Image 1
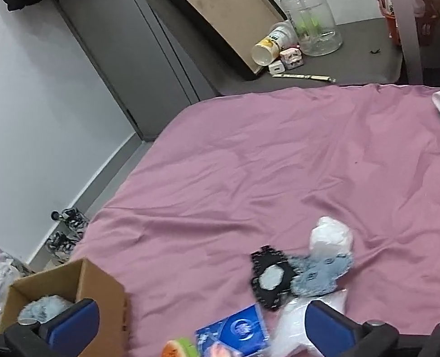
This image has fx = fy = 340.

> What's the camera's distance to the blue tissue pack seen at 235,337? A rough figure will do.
29 centimetres
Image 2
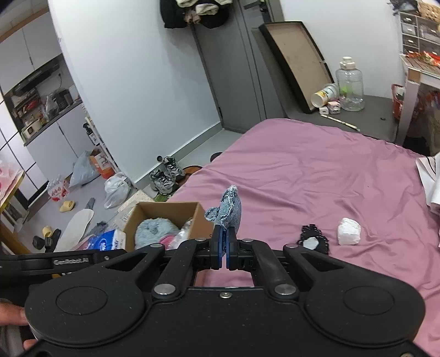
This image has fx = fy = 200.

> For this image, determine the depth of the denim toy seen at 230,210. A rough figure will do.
14 centimetres
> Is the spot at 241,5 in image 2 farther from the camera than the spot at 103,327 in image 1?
Yep
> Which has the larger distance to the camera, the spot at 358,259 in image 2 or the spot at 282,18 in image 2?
The spot at 282,18 in image 2
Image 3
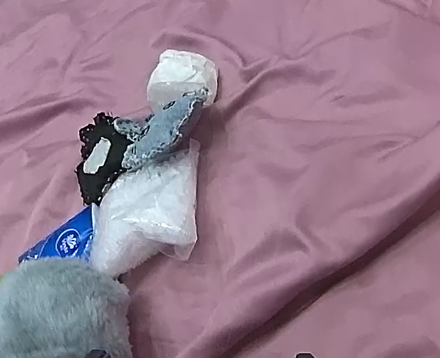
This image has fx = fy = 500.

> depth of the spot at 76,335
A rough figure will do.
20 centimetres
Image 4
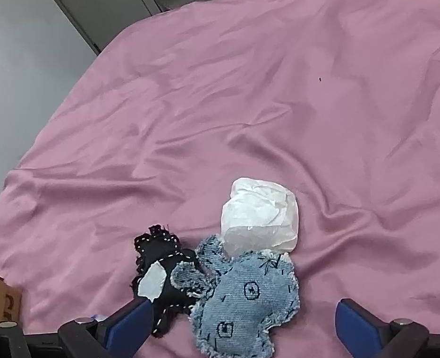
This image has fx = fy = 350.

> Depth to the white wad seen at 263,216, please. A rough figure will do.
19 centimetres
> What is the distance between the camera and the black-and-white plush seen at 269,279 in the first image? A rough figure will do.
33 centimetres
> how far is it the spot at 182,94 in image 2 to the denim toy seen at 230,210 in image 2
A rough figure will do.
151 centimetres
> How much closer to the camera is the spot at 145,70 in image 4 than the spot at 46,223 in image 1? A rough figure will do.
98 centimetres
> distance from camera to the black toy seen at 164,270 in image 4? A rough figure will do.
21 centimetres
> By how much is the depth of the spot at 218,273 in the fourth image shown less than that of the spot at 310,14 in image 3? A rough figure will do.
14 centimetres
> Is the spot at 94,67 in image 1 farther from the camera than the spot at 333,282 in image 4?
Yep
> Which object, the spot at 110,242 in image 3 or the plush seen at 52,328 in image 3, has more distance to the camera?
The spot at 110,242 in image 3
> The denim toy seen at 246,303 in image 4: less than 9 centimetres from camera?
Nope
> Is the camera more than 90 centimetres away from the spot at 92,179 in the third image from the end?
Yep
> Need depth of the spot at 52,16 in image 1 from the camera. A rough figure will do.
135 centimetres
